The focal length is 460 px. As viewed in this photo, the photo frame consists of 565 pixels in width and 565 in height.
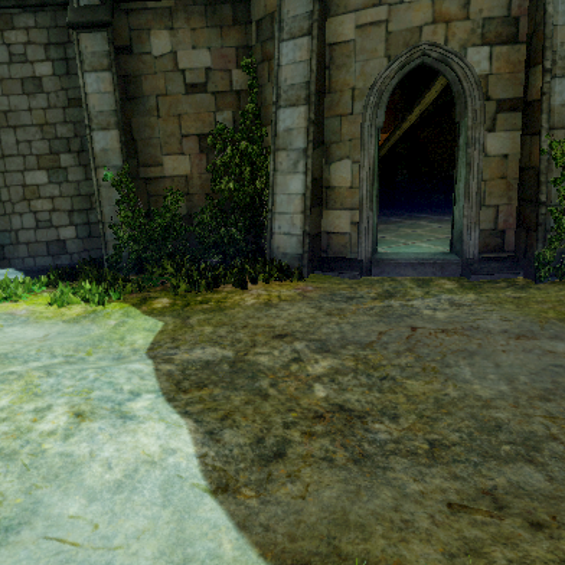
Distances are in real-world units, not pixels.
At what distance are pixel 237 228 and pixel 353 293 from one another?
144 inches

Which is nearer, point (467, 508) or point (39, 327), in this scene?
point (467, 508)

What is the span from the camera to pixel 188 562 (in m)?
2.65

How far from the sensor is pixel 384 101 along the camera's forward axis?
8904 mm

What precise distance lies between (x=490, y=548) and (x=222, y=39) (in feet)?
33.5

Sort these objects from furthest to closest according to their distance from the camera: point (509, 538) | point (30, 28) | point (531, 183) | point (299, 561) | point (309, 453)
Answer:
point (30, 28) → point (531, 183) → point (309, 453) → point (509, 538) → point (299, 561)

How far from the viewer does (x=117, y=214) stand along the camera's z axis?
9669 millimetres

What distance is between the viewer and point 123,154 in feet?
31.0

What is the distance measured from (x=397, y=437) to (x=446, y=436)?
1.36 ft

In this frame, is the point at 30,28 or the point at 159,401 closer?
the point at 159,401

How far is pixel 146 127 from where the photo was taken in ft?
32.7

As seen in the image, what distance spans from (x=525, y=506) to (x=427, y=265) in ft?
20.8

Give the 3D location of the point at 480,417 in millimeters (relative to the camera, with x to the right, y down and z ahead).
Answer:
(1701, 1189, 4305)

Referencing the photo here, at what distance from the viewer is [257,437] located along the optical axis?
12.3ft

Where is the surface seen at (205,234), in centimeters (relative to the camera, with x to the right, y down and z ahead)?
(-180, -109, 1030)

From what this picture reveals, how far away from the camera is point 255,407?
13.9 feet

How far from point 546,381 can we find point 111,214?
8256 mm

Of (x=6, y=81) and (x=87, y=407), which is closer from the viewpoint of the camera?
(x=87, y=407)

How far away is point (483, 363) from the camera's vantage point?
17.4 ft

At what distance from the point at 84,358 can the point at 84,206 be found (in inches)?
220

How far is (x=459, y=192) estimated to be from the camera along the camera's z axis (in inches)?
362

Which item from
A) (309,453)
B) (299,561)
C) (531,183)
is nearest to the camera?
(299,561)

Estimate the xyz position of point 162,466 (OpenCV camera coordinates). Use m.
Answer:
(-0.90, 1.36, 3.30)
